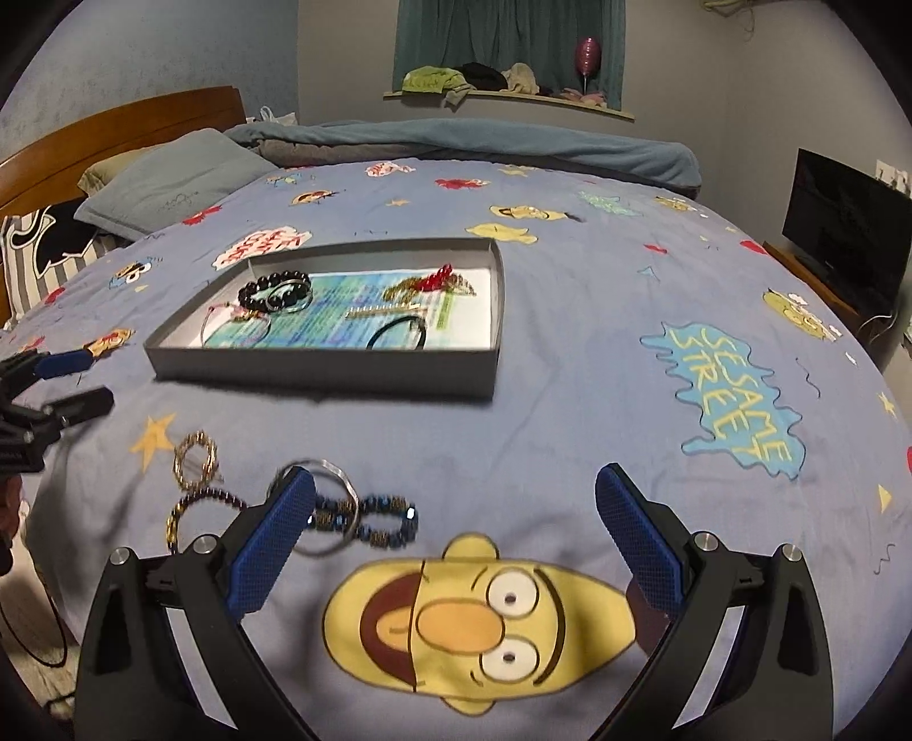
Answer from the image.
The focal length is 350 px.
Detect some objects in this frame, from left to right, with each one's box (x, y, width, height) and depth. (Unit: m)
gray shallow box: [144, 238, 360, 161], 0.195 m
gold bracelet: [173, 430, 45, 63], 0.172 m
blue blanket: [226, 118, 475, 70], 0.853 m
black beaded bracelet: [238, 271, 74, 42], 0.320 m
silver bangle bracelet: [267, 459, 94, 98], 0.174 m
dark blue beaded bracelet: [306, 495, 112, 54], 0.153 m
gold bracelet: [344, 302, 83, 17], 0.296 m

